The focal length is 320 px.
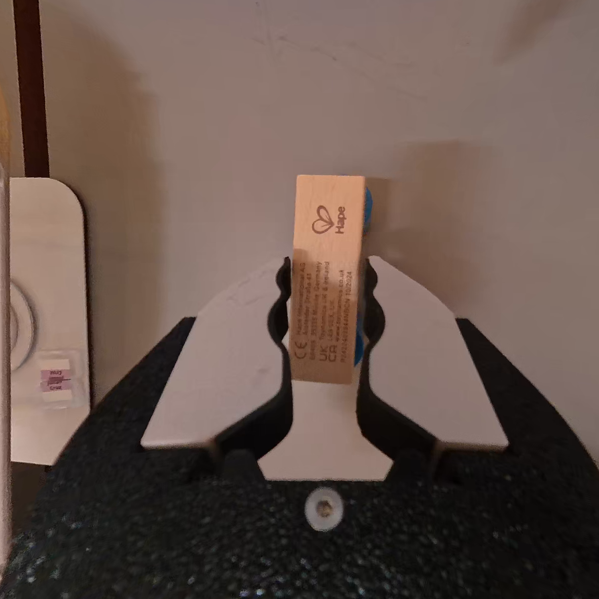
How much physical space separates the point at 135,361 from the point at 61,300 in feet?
0.239

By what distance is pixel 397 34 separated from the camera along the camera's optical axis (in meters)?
0.201

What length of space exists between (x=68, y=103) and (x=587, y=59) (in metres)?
0.356

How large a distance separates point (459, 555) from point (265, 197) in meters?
0.221

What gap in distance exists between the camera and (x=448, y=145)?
0.666 ft

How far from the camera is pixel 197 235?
0.803ft

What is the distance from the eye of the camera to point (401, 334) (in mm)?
85

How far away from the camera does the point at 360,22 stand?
8.05 inches

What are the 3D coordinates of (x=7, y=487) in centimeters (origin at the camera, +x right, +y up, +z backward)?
(-13.8, -8.9, -17.1)

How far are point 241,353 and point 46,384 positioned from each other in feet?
0.878

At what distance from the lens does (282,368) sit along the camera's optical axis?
0.257ft

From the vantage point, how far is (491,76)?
0.632 feet

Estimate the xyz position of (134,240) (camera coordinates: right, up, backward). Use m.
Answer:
(-0.123, 0.045, -0.255)

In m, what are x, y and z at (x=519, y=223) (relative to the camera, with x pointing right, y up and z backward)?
(0.146, 0.051, -0.200)

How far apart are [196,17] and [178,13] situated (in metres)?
0.014

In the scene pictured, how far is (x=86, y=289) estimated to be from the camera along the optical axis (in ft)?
0.876

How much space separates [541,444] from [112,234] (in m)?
0.283

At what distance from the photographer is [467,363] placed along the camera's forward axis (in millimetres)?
75
